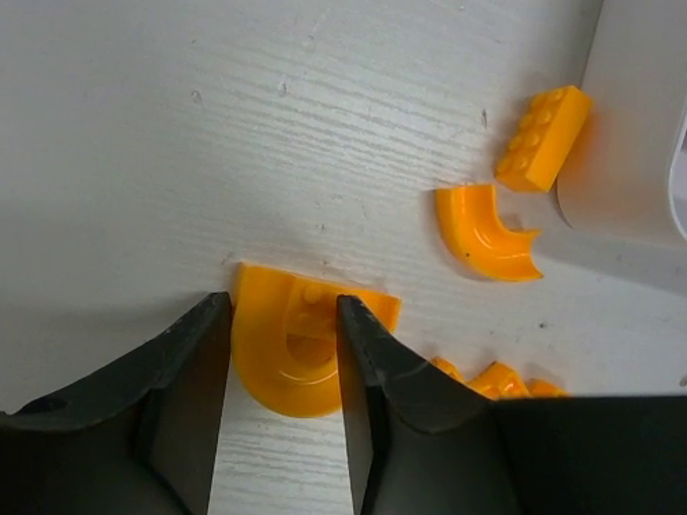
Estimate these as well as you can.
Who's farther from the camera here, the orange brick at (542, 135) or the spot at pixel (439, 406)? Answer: The orange brick at (542, 135).
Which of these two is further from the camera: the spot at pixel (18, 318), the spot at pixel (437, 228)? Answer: The spot at pixel (437, 228).
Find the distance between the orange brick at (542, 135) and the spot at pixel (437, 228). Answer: 41 mm.
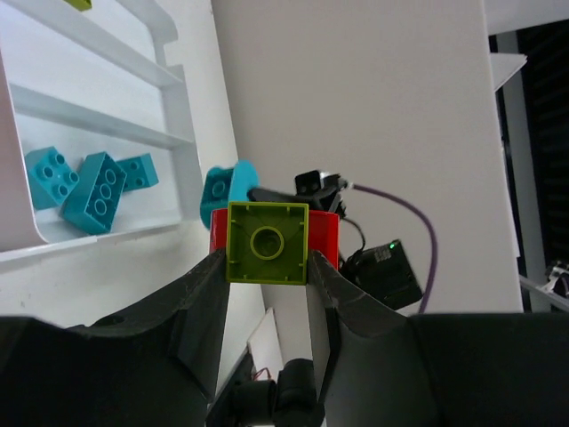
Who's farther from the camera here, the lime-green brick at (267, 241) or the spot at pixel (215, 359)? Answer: The lime-green brick at (267, 241).
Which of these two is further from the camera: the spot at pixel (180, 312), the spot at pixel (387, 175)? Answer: The spot at pixel (387, 175).
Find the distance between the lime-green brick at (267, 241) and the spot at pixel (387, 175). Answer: 651 mm.
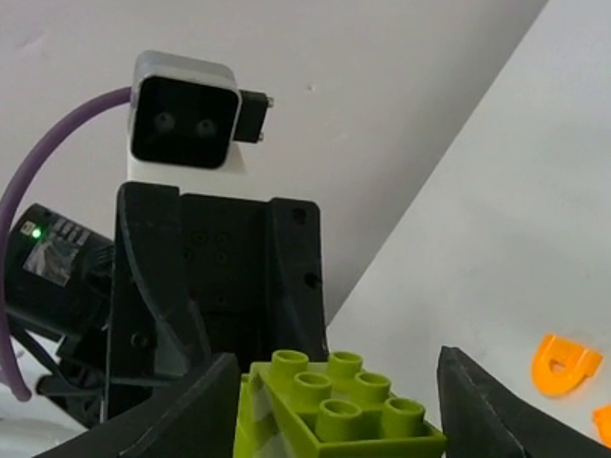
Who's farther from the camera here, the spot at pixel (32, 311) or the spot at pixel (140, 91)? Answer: The spot at pixel (32, 311).
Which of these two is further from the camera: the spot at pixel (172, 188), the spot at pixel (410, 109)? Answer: The spot at pixel (410, 109).
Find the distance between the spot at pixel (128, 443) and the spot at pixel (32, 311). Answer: 246 mm.
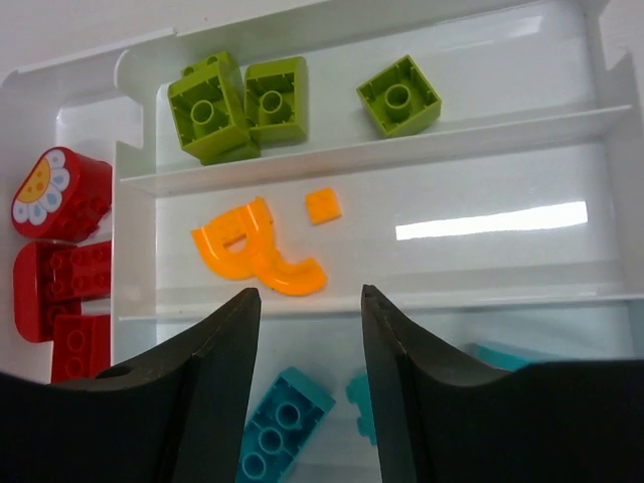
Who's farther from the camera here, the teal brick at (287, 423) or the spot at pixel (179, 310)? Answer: The spot at pixel (179, 310).
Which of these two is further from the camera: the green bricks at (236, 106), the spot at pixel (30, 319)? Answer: The spot at pixel (30, 319).
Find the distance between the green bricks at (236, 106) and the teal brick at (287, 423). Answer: 164 mm.
